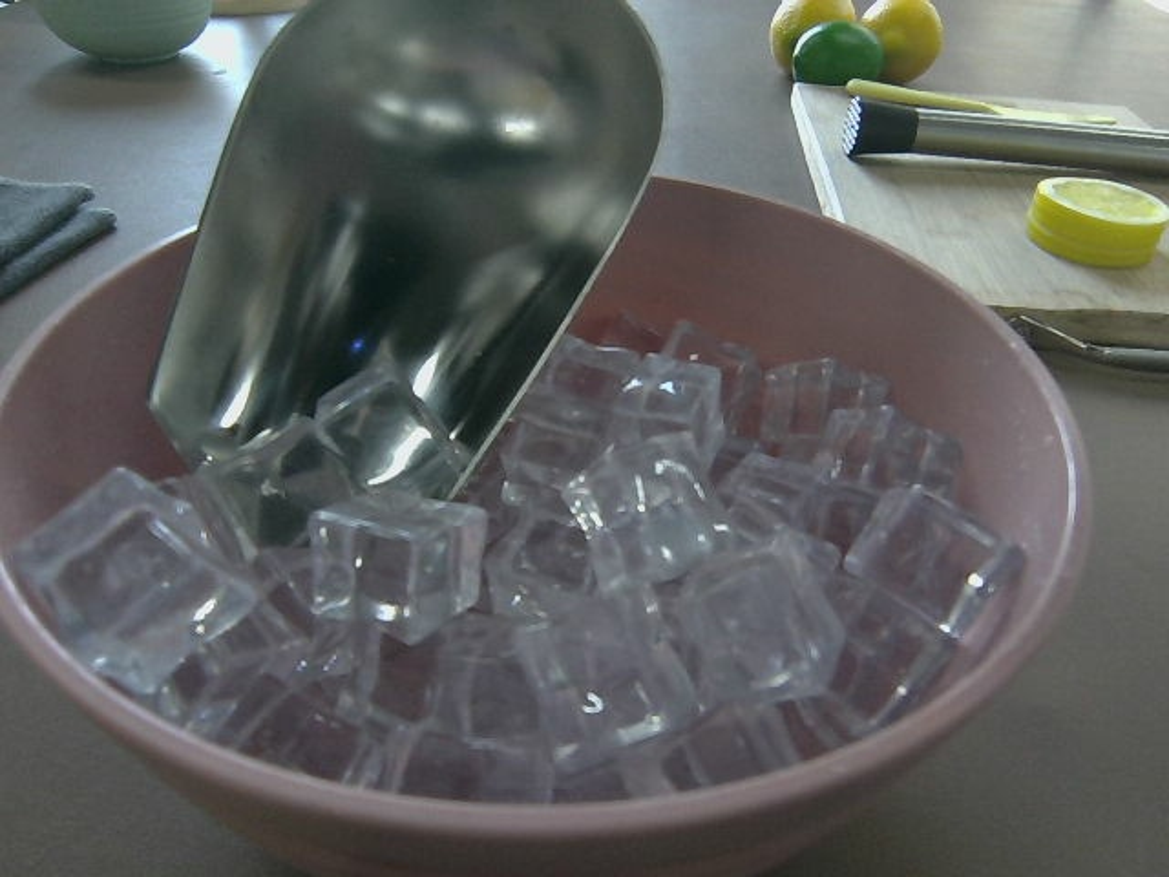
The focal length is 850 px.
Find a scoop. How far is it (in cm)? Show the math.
Position in the image: (422, 201)
Endpoints: (198, 230), (621, 230)
Size in pixels = 621 - 198 = 423 px
Real size ≈ 9.8 cm
Depth = focal length * real size / size in pixels = 850 * 9.8 / 423 = 19.7 cm
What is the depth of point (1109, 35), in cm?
87.5
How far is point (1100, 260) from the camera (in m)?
0.393
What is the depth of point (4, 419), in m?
0.153
